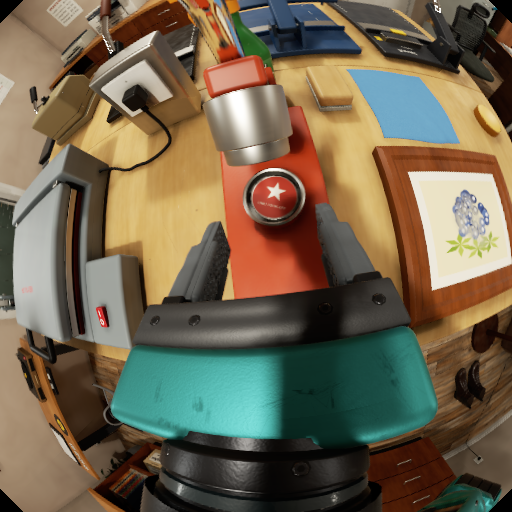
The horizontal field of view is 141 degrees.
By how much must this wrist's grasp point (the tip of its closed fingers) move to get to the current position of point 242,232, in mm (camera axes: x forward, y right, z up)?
(97, -27, 8)

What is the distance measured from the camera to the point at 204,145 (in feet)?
0.958

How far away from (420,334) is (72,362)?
2.371m

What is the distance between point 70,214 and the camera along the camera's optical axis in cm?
25.8

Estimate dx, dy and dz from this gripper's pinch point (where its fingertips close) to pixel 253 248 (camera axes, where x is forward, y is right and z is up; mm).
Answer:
(93, -14, -12)

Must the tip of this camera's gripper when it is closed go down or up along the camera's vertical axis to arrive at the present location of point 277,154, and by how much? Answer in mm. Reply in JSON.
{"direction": "up", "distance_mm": 43}

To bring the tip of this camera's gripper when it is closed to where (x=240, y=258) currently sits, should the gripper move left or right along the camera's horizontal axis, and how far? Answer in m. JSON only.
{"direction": "left", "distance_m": 0.029}

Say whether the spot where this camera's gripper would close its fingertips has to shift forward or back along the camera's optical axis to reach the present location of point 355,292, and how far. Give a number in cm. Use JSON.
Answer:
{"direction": "back", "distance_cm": 9.1}

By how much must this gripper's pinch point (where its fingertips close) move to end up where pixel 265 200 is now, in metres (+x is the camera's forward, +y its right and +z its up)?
(0.084, 0.000, 0.044)

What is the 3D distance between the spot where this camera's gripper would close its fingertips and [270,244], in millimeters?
90

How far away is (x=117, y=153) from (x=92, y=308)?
316mm

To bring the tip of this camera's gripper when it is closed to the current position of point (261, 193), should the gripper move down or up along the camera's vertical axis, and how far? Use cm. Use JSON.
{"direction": "up", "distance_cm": 5.3}

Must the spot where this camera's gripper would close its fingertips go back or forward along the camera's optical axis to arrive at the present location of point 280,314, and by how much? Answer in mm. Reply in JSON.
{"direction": "back", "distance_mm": 90}

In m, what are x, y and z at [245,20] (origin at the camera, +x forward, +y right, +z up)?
(0.296, -0.028, 0.629)

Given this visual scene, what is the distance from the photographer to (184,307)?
7.3 cm

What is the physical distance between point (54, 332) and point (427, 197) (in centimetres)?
58.9

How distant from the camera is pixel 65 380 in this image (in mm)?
1074

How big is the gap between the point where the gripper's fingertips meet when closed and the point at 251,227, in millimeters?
98

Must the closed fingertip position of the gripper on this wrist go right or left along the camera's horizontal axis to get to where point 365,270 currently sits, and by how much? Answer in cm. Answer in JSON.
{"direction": "right", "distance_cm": 3.5}

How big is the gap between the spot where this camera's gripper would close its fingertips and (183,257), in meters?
0.174
